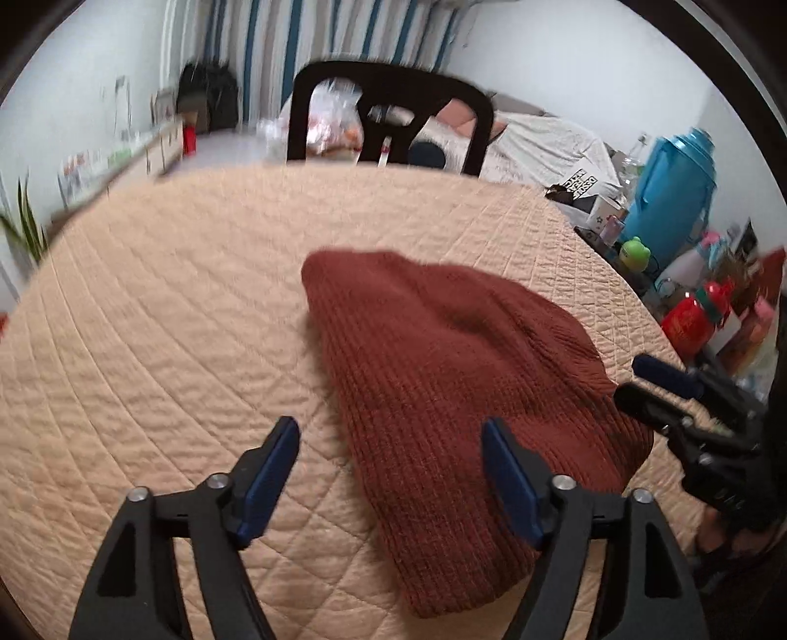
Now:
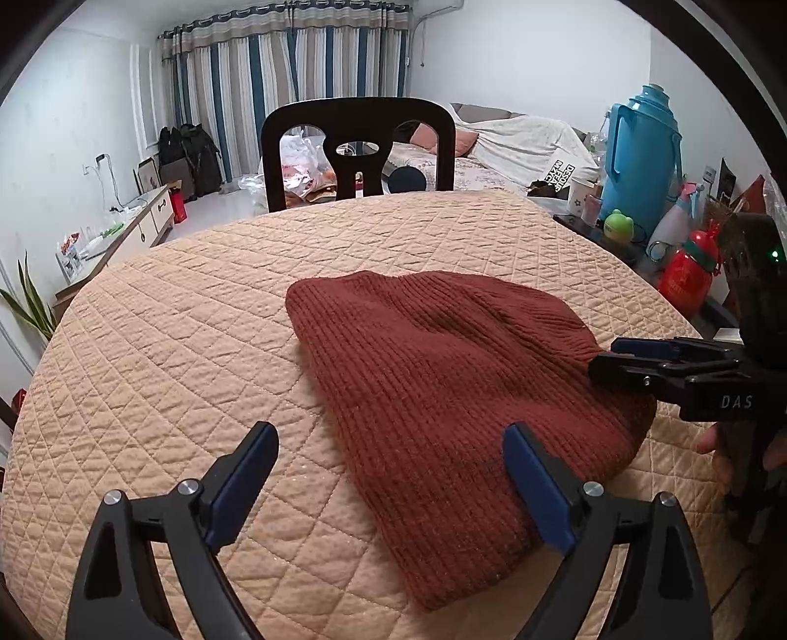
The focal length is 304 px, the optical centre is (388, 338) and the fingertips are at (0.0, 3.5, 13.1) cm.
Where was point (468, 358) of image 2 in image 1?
[491, 370]
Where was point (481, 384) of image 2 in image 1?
[501, 401]
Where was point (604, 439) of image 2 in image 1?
[607, 472]
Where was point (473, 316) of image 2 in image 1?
[500, 324]
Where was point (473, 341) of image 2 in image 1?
[497, 351]
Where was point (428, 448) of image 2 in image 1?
[449, 468]
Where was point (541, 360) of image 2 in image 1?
[558, 382]
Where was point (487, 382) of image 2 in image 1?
[507, 399]
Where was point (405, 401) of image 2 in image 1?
[428, 411]
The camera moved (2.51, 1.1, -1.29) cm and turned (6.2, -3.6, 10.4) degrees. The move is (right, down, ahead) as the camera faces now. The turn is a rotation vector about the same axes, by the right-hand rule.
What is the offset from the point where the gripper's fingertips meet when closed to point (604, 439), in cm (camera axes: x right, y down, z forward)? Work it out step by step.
In image 1: (607, 472)
Lens distortion: too large to triangulate
Depth by eye ≈ 11.4 cm
Right of the camera ≈ 10.5 cm
Down from the camera ≈ 4.9 cm
Offset = (right, down, depth) - fingertips = (10.5, 4.9, 11.4) - (0.0, 3.5, 13.1) = (10.5, 1.4, -1.7) cm
Between the fingers? no
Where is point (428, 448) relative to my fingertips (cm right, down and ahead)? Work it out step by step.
In image 1: (449, 468)
Lens distortion: small
Without the rotation = (449, 468) rotated by (-6.2, 3.6, -10.4) degrees = (500, 495)
Disparity in x = 500 - 428 = 72 px
Pixels from centre = 500 - 388 = 112 px
Depth = (focal length * move right - pixels from centre * move ahead) / disparity = (304 * 2.51 - 112 * (-1.29)) / 72 = (763.04 - (-144.48)) / 72 = 907.52 / 72 = 12.6 cm
Right of the camera ≈ 1.8 cm
Down from the camera ≈ 4.8 cm
Offset = (right, down, depth) - fingertips = (1.8, 4.8, 12.6) - (0.0, 3.5, 13.1) = (1.8, 1.3, -0.5) cm
Between the fingers? maybe
